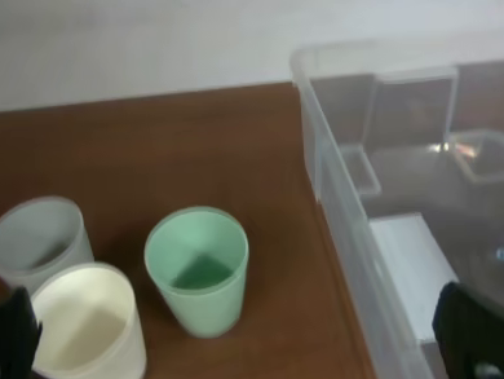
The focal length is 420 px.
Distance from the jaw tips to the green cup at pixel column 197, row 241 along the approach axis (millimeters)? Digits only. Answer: 219
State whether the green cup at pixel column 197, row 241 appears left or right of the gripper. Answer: left
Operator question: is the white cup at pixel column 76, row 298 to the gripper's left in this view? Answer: Yes.
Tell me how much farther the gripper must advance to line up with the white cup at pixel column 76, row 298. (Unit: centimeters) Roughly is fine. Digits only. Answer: 17
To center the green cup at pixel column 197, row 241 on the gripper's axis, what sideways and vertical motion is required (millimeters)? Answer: left: 37; down: 147
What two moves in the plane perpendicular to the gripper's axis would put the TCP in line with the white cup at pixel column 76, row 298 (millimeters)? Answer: left: 122; down: 160
